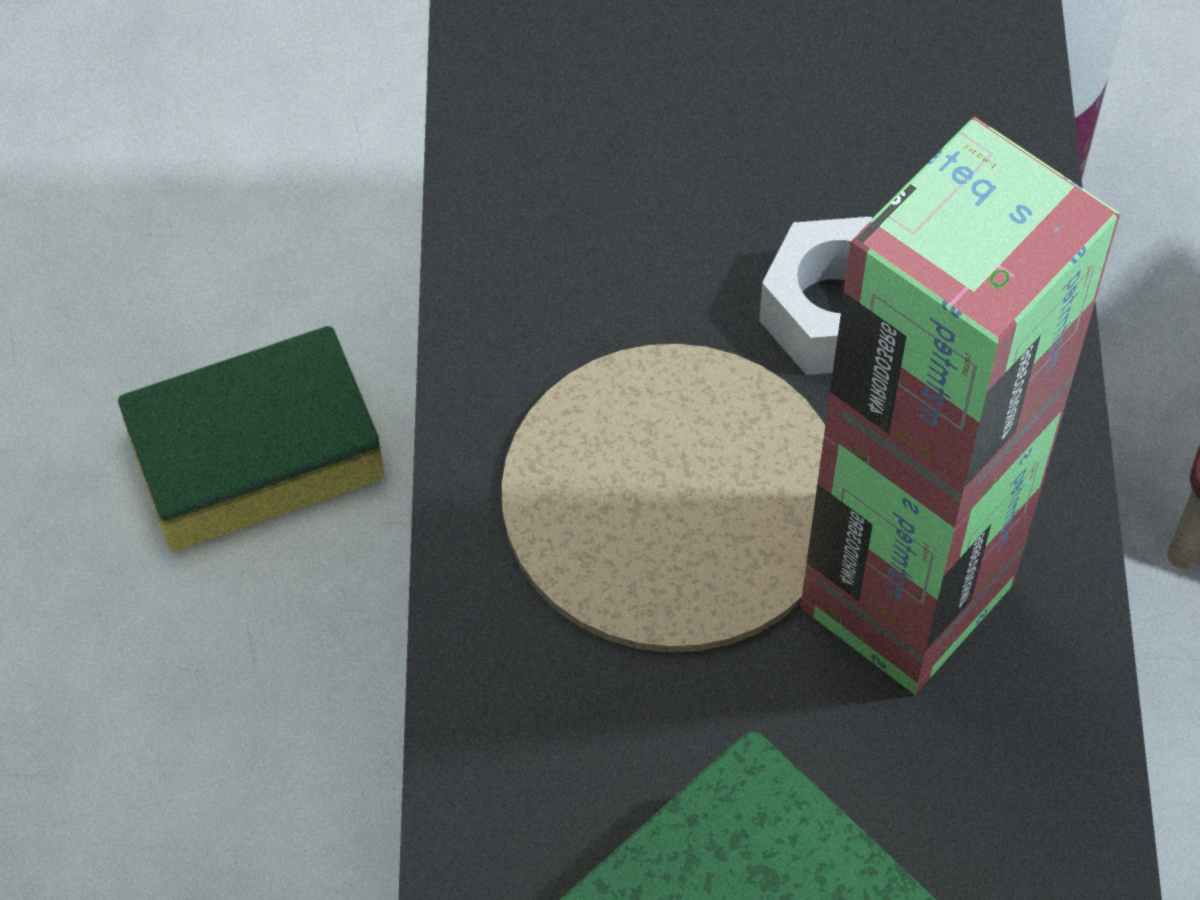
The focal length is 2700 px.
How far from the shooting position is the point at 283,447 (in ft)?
3.38

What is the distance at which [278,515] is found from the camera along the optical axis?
1050 mm

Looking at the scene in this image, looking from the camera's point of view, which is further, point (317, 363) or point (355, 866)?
point (317, 363)

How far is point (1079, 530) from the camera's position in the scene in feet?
2.43

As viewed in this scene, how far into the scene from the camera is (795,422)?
2.470 feet

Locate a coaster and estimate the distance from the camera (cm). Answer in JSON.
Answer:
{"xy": [666, 497], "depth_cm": 74.1}

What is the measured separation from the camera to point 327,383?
1.04 metres

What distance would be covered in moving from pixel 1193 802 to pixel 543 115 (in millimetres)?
376

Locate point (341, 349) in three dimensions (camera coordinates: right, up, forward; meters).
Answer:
(-0.101, 0.039, 1.053)

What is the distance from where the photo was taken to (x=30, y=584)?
1.04 m

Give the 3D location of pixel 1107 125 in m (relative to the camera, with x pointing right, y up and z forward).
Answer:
(0.215, 0.137, 1.143)

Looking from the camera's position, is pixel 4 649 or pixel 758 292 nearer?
pixel 758 292

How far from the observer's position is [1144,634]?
1.03 m

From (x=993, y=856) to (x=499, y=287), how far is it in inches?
8.57

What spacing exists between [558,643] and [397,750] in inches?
11.54

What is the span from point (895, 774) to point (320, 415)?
1.290 feet

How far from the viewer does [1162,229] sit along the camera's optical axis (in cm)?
111.7

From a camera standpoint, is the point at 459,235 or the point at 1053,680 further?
the point at 459,235
